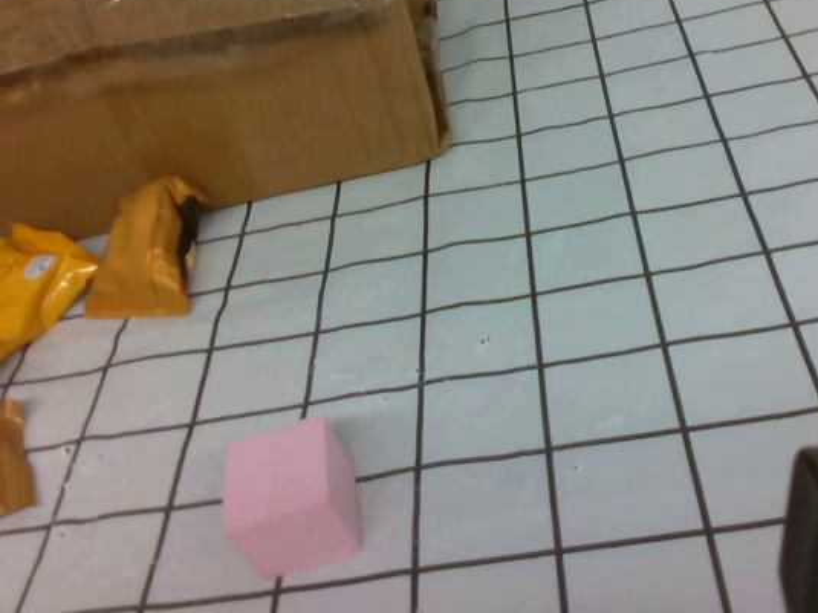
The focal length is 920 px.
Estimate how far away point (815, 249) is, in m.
0.415
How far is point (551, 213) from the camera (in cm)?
46.3
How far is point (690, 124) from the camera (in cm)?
49.6
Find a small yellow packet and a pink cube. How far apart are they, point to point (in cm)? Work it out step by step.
Small yellow packet: at (141, 280), depth ≈ 43.5 cm
Pink cube: at (291, 479), depth ≈ 32.7 cm
Difference across the image ≈ 11.5 cm
Depth difference = 43.5 − 32.7 = 10.8 cm
Straight-line distance = √(difference across the image² + depth difference²) = √(11.5² + 10.8²) = 15.8 cm
